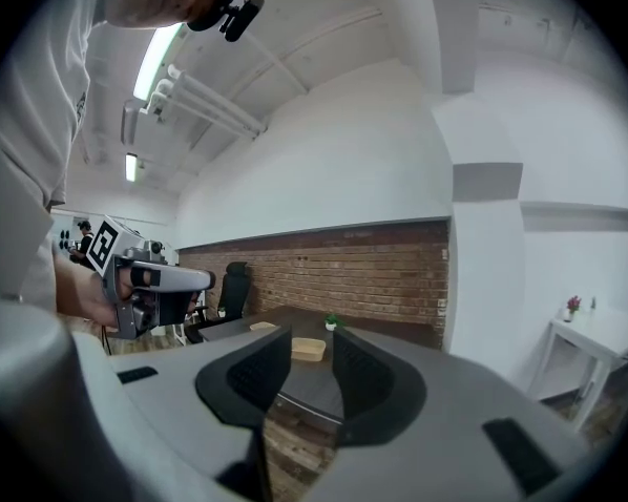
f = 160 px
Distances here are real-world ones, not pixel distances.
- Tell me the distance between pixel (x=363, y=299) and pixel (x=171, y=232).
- Approximately 5050 mm
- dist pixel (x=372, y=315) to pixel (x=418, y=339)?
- Approximately 384 mm
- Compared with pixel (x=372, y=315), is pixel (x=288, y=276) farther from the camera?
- Yes
